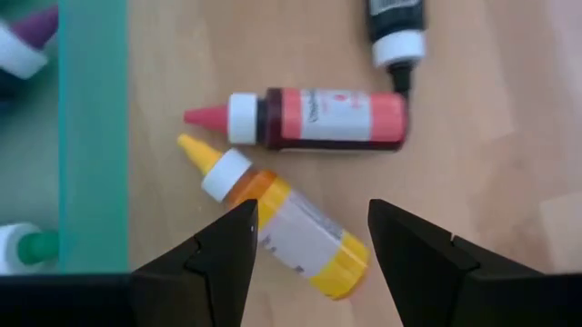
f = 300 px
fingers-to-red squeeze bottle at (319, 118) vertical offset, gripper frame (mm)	23 up
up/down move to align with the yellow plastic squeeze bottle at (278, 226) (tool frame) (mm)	27 down
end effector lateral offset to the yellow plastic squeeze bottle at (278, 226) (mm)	16 left
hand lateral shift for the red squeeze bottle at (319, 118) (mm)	4 right
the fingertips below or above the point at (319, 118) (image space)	below
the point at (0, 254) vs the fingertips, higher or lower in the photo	lower
